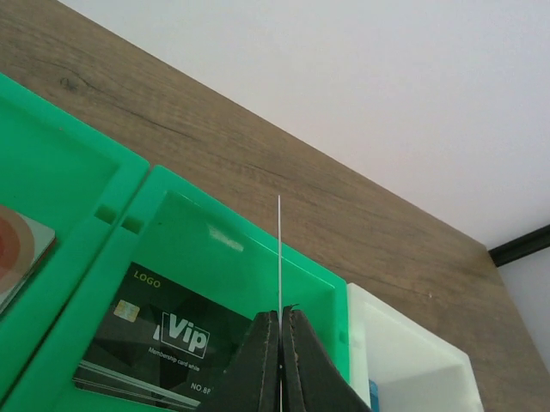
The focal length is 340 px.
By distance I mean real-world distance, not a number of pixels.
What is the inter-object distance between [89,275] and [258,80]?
11.53 inches

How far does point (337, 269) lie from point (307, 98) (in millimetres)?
189

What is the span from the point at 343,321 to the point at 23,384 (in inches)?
5.17

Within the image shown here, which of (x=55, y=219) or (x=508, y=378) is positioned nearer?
(x=55, y=219)

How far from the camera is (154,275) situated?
187 mm

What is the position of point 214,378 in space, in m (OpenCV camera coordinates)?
(-0.034, 0.091, 0.180)

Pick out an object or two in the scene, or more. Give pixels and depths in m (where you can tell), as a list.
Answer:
- bin [224,225]: 0.159 m
- pale card [279,258]

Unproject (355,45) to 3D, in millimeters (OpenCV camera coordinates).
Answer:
(75, -161, 328)

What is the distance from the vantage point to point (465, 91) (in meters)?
0.380

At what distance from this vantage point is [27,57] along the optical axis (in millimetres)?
230

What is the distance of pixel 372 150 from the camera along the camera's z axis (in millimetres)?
443

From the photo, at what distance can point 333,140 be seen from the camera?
42.4 centimetres

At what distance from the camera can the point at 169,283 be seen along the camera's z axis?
19.1 cm

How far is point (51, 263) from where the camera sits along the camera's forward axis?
10.2cm

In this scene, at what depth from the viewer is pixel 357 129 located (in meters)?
0.413

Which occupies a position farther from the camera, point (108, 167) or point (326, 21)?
point (326, 21)

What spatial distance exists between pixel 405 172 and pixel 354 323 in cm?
35.8
